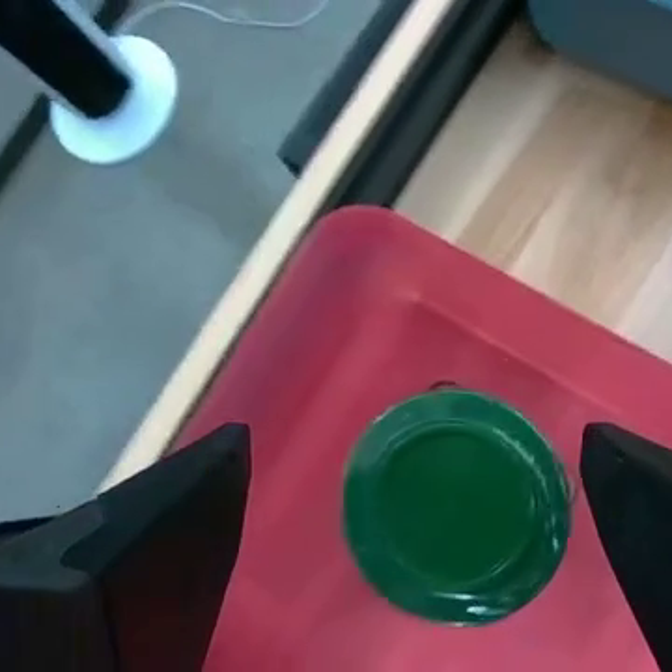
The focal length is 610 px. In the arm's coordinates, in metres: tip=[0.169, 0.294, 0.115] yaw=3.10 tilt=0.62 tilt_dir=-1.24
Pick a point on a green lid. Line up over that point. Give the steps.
Green lid: at (456, 514)
Where the gripper would land: (428, 449)
Gap right in the image ≈ 0.005 m
Gap up in the image ≈ -0.013 m
Image right, in the arm's axes = (cos(yaw), sin(yaw)) = (cos(3.10), sin(3.10)) = (-0.999, 0.042)
Image up, in the arm's axes = (-sin(yaw), cos(yaw)) = (-0.042, -0.999)
Move = gap right * image right + gap up * image up = 0.005 * (-0.999, 0.042) + (-0.013) * (-0.042, -0.999) = (-0.004, 0.013) m
New position = tip + move = (0.169, 0.294) + (-0.004, 0.013) = (0.165, 0.307) m
Distance to move = sqrt((-0.004)^2 + 0.013^2) = 0.014 m
Lined up before the move (within 0.02 m)? 0.014 < 0.02, so yes
